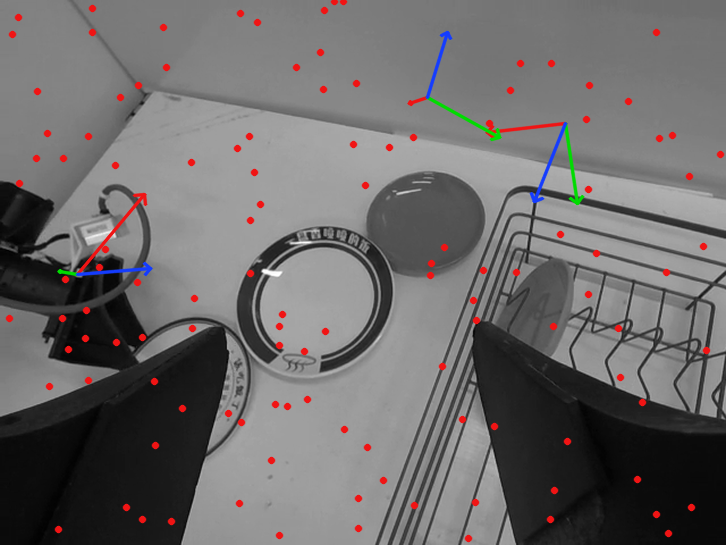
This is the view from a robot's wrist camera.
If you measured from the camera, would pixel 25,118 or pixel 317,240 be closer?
pixel 317,240
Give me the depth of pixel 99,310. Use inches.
19.0 in
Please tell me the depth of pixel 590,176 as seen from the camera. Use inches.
22.8 in
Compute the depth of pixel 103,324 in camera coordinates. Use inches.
19.3 in
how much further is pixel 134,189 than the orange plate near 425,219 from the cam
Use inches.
5.1 in
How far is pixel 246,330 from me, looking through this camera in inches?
21.5 in
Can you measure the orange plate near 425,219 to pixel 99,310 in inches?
15.7 in
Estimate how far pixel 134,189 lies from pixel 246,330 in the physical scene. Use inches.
13.8 in
